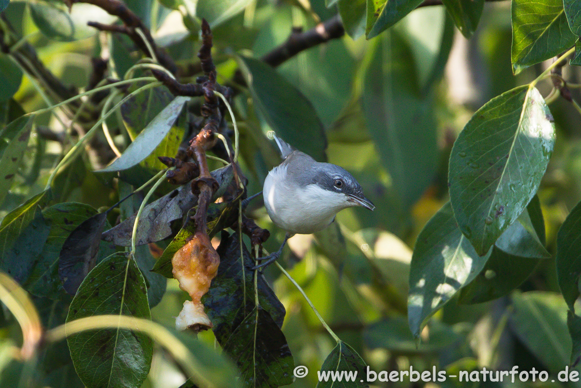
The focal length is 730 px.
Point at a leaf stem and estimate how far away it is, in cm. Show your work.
Position in the image: (93, 92)
Endpoints: (28, 114), (154, 77)
Apparent size = √((154 - 28)² + (114 - 77)²) = 131 px
Physical size ≈ 8.6 cm
Distance = focal length · physical size / apparent size = 730 · 8.6 / 131 = 47.9 cm
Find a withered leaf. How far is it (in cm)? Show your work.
Position in the image: (163, 213)
Endpoints: (105, 240), (233, 173)
Apparent size = √((233 - 105)² + (240 - 173)²) = 144 px
Physical size ≈ 8.6 cm
Distance = focal length · physical size / apparent size = 730 · 8.6 / 144 = 43.6 cm
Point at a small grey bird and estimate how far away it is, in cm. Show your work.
Position in the image: (306, 194)
Endpoints: (266, 210), (352, 176)
Apparent size = √((352 - 266)² + (210 - 176)²) = 92 px
Physical size ≈ 6.3 cm
Distance = focal length · physical size / apparent size = 730 · 6.3 / 92 = 50.0 cm
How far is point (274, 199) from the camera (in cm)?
49.6
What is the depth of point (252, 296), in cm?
45.0
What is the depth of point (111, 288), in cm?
42.8
